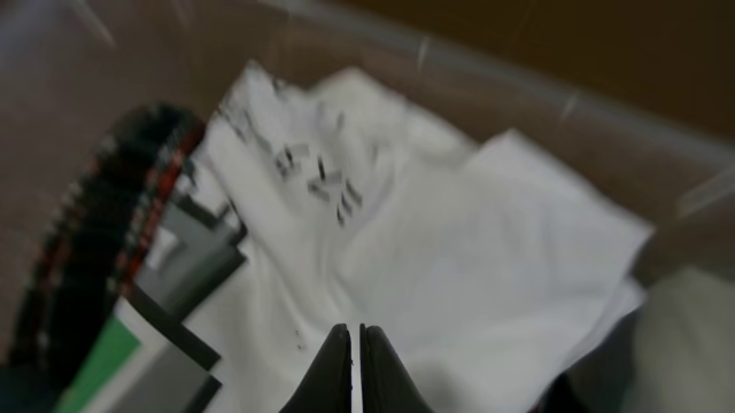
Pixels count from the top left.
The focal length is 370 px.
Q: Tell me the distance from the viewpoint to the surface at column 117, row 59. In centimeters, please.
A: 15.9 cm
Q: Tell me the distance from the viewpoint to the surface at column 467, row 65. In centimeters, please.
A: 12.4 cm
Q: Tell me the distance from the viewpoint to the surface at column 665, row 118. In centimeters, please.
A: 26.3 cm
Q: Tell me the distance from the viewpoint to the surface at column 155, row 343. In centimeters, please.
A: 12.3 cm
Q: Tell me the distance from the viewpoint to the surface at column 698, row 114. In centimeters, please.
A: 25.1 cm
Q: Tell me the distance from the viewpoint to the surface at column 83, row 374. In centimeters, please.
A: 12.6 cm
